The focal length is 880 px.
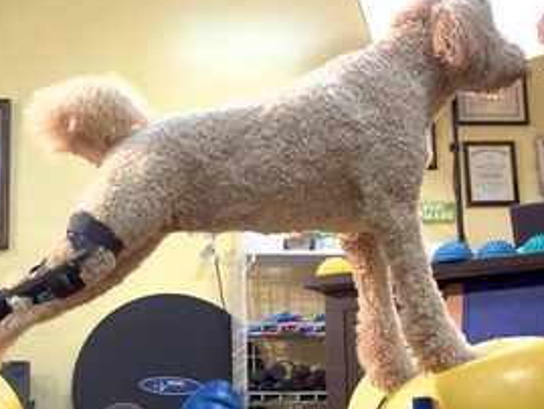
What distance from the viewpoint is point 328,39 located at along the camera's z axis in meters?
4.19

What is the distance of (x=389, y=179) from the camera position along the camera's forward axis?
1.28 m

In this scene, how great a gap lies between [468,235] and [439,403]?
115 inches

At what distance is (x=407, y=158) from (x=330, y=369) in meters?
1.57

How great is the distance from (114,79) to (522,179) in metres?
3.18

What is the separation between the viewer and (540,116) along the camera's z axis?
13.9 feet

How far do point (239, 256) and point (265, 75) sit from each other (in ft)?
3.16

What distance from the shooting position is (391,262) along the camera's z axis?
129 cm

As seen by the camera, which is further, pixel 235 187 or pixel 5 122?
pixel 5 122

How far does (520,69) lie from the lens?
1.38 metres

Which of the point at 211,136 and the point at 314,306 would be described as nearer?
the point at 211,136

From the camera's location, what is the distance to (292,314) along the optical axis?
358 cm

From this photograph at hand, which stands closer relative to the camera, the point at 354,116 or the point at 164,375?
the point at 354,116

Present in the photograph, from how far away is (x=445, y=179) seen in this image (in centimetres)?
408

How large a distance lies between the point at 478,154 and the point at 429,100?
288 centimetres

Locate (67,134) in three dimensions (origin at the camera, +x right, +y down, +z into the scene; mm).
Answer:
(-301, -103, 1282)

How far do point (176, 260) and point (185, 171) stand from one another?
271cm

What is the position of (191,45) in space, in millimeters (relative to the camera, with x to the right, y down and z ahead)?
(-381, -741, 4115)

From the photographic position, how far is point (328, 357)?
9.02 feet

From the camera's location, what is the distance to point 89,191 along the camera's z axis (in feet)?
4.05

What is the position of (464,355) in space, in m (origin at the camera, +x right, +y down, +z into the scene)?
(0.28, 0.22, 1.28)
